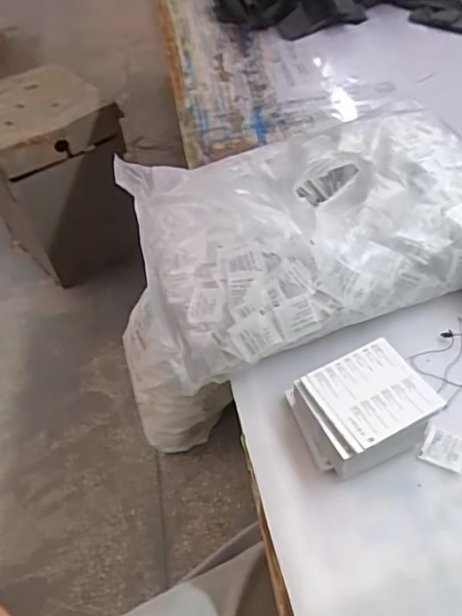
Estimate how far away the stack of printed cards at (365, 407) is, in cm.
54.4
